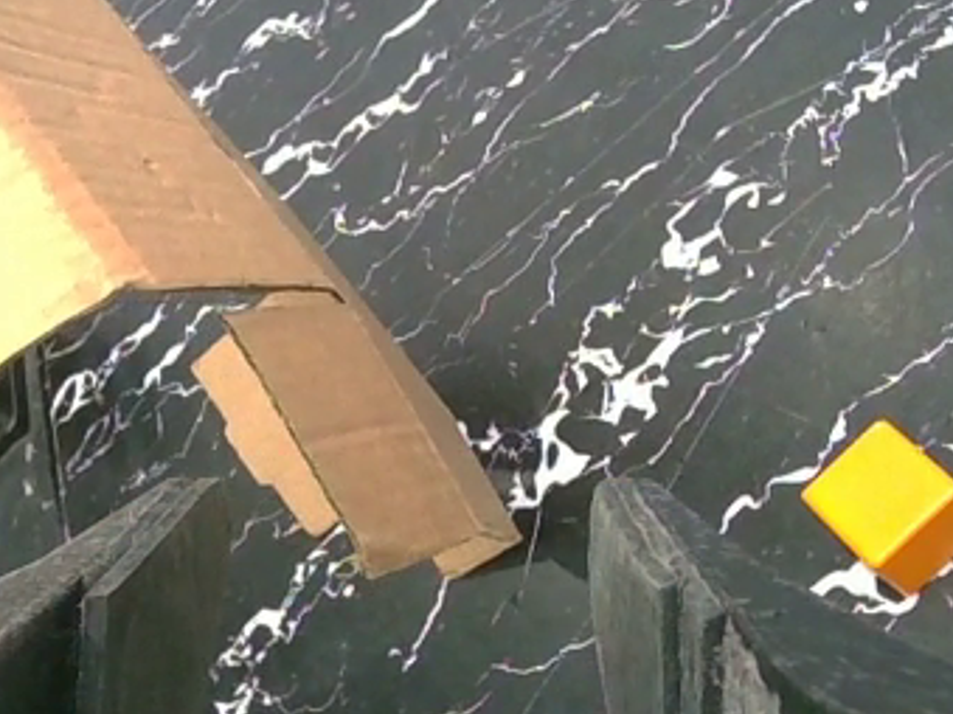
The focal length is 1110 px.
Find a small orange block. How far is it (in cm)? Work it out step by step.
Position in the image: (886, 498)
Endpoints: (840, 452), (949, 561)
Apparent size = √((949 - 840)² + (561 - 452)²) = 154 px
Real size ≈ 3.8 cm
Distance = focal length × real size / apparent size = 1110 × 3.8 / 154 = 27.4 cm
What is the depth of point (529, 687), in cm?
34.5
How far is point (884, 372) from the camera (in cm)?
31.6
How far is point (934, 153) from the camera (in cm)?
33.4
